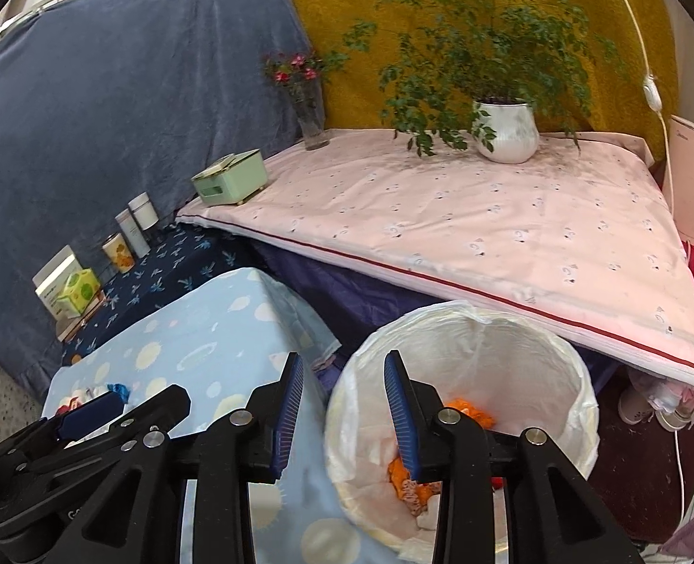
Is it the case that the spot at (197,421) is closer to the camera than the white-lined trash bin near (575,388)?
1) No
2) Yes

1

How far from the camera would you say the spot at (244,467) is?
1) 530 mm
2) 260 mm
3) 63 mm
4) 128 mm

3

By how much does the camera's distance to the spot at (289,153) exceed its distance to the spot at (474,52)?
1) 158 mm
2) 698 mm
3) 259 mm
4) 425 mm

2

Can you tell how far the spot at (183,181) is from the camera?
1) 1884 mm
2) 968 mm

2

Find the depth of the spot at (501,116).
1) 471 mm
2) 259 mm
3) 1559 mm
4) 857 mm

1

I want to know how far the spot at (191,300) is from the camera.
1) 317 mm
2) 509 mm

2

